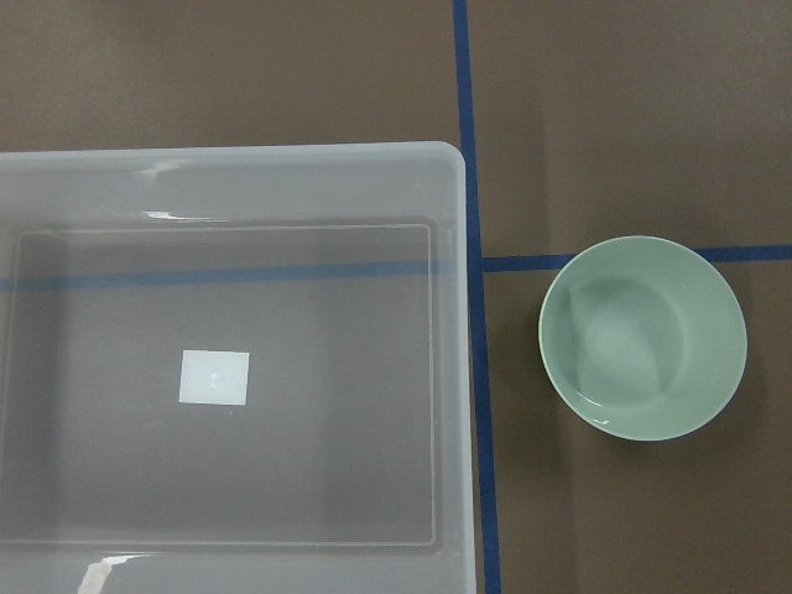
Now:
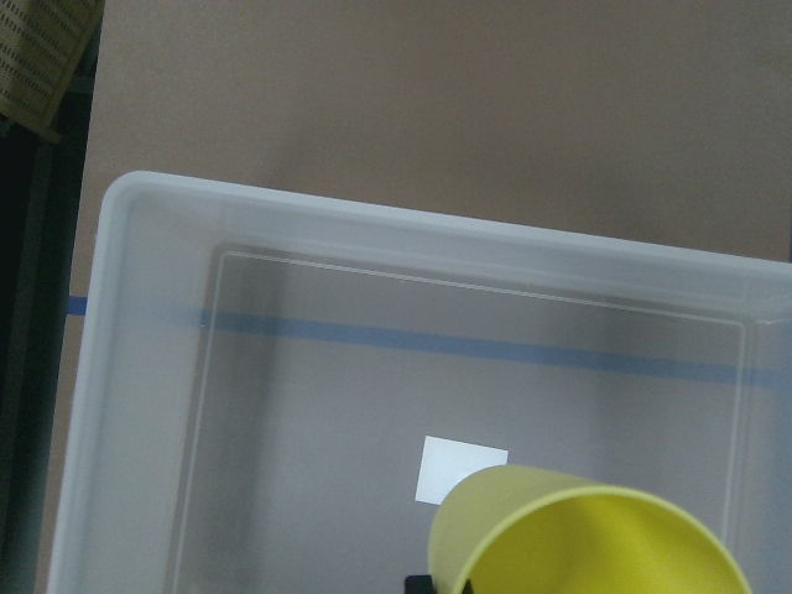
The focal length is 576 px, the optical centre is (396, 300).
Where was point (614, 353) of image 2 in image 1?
[326, 264]
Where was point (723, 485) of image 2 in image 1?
[427, 357]
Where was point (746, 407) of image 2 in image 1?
[438, 291]
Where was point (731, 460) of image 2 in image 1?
[432, 336]
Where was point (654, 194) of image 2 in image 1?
[344, 140]
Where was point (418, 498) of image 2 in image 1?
[181, 400]
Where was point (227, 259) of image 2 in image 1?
[23, 237]
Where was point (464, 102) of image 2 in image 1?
[193, 96]
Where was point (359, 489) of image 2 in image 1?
[134, 399]
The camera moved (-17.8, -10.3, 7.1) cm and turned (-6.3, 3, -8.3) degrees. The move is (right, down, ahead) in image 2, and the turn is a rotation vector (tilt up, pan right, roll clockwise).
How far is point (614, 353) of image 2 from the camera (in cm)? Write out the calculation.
Same point in image 1: (326, 264)
Lens distortion: small
With the camera's turn undone = (326, 264) rotated by (6.3, -3, 8.3) degrees = (305, 187)
Parallax in x = 305 - 614 = -309 px
Pixels from centre = 305 - 396 = -91 px
Depth = (focal length * move right - pixels from centre * move ahead) / parallax = (576 * (-17.8) - (-91) * 7.1) / (-309) = (-10252.8 - (-646.1)) / (-309) = -9606.7 / (-309) = 31.1 cm
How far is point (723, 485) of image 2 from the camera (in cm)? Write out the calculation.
Same point in image 1: (427, 357)
Lens distortion: small
With the camera's turn undone = (427, 357) rotated by (6.3, -3, 8.3) degrees = (393, 295)
Parallax in x = 393 - 723 = -330 px
Pixels from centre = 393 - 396 = -3 px
Depth = (focal length * move right - pixels from centre * move ahead) / parallax = (576 * (-17.8) - (-3) * 7.1) / (-330) = (-10252.8 - (-21.3)) / (-330) = -10231.5 / (-330) = 31.0 cm
